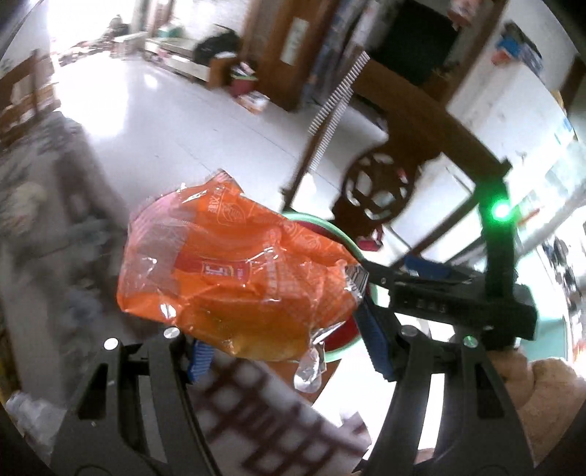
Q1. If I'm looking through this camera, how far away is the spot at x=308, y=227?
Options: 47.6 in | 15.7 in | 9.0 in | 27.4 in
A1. 15.7 in

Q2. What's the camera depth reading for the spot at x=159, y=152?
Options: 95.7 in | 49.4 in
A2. 49.4 in

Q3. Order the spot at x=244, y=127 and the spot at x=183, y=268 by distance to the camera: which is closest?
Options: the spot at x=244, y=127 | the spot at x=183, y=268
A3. the spot at x=183, y=268

